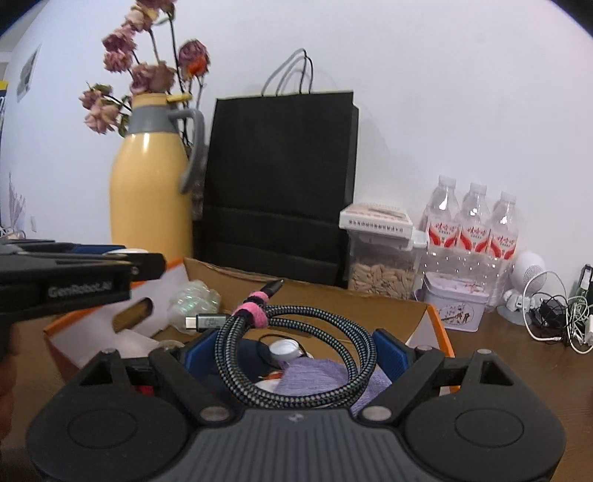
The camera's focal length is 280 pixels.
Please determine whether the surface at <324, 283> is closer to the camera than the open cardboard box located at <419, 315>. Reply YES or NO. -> NO
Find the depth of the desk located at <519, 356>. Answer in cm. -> 29.2 cm
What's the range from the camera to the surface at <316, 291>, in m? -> 0.317 m
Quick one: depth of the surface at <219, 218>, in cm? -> 46.4 cm
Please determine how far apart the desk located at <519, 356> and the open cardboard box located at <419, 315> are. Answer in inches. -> 8.0 in
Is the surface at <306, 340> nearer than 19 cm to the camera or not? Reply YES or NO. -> NO
